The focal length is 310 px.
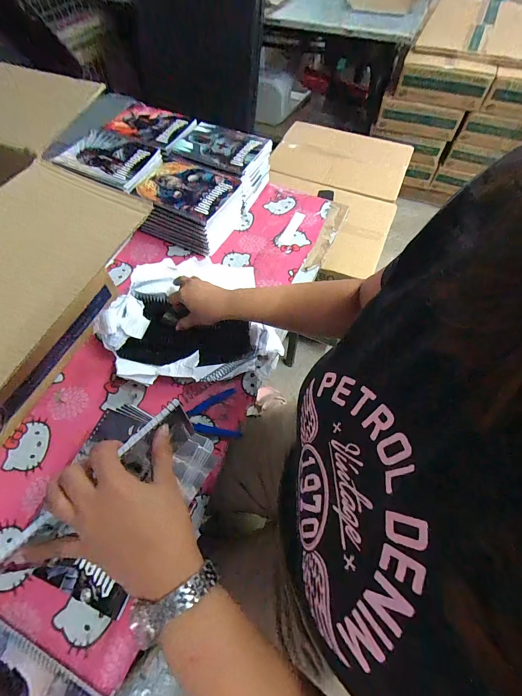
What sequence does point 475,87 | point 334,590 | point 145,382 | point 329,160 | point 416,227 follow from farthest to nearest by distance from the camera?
point 416,227 → point 475,87 → point 329,160 → point 145,382 → point 334,590

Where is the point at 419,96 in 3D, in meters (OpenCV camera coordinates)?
(0.748, -1.188, 1.496)

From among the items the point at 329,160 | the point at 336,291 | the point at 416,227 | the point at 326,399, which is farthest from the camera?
the point at 416,227

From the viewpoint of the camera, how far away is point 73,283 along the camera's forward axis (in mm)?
359

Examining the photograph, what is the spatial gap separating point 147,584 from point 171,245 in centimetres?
68.0

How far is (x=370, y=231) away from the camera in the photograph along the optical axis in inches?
41.65

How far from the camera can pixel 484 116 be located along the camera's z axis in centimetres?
150.0

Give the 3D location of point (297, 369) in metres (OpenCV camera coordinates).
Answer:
(0.163, 0.098, 1.403)

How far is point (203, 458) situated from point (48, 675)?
1.002 feet

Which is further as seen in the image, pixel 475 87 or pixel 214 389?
pixel 475 87

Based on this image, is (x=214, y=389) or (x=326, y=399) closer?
(x=326, y=399)

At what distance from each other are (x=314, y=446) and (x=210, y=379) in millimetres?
311

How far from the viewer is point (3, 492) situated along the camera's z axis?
0.486 metres

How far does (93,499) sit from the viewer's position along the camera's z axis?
9.72 inches

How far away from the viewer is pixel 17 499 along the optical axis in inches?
18.85

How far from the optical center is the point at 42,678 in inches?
14.90

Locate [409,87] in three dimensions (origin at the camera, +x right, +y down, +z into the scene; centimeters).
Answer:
(70.1, -122.8, 149.3)

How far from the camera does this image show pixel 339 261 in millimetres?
993

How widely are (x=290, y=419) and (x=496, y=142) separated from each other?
190.8 cm

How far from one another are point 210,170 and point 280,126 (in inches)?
72.32

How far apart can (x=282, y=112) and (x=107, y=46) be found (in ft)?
3.461

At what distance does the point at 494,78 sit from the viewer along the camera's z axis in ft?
4.636

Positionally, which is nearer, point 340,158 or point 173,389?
point 173,389
